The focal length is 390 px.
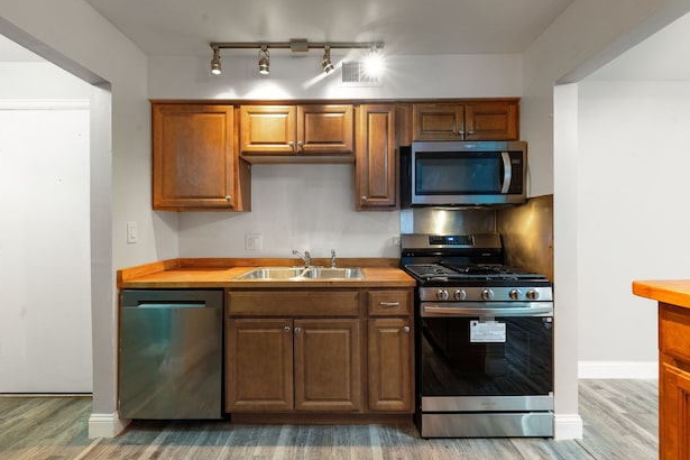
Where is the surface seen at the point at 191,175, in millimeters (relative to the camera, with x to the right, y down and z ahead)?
(-1041, -369, 2613)

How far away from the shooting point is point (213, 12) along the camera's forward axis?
209 centimetres

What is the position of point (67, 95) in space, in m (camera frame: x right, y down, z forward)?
(-1.94, -0.94, 2.69)

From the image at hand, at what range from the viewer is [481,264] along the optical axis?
289 cm

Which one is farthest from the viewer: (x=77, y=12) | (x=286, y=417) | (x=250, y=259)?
(x=250, y=259)

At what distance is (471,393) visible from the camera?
7.33 feet

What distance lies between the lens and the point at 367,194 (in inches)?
104

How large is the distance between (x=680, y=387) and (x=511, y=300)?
104 centimetres

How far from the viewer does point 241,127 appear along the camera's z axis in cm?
262

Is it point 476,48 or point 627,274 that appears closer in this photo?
point 476,48

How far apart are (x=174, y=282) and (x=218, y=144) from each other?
0.96 metres

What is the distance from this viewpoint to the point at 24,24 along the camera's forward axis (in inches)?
63.6

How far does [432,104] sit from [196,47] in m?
1.59

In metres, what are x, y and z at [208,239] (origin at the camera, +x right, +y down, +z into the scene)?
(-1.06, 0.07, 2.99)

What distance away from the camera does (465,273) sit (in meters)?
2.36

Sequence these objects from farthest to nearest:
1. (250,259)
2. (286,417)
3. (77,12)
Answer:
1. (250,259)
2. (286,417)
3. (77,12)

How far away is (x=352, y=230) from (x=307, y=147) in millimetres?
745

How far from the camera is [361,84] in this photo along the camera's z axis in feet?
8.44

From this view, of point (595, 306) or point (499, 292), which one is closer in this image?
point (499, 292)

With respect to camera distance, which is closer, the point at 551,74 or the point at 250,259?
the point at 551,74

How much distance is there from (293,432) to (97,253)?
1.55m

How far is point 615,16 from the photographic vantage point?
1.73 m

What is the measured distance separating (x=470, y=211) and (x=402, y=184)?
64 cm
